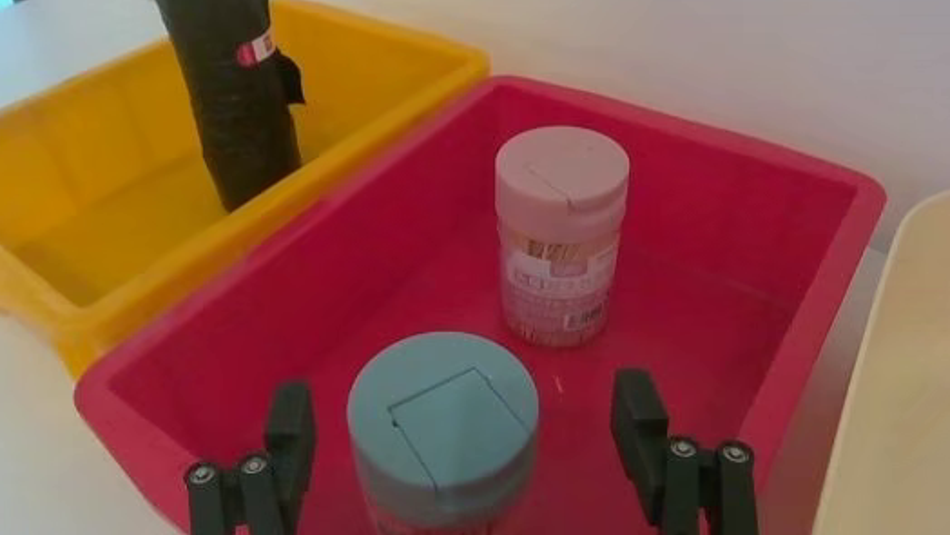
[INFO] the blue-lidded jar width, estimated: 46mm
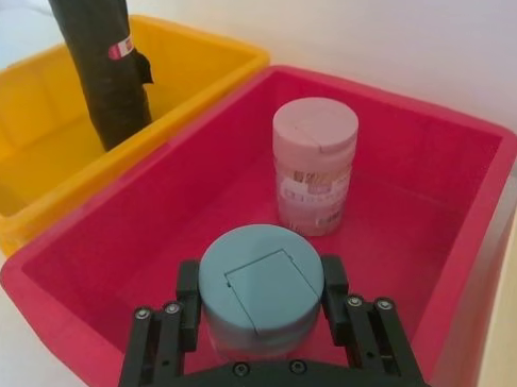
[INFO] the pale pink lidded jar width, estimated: 45mm
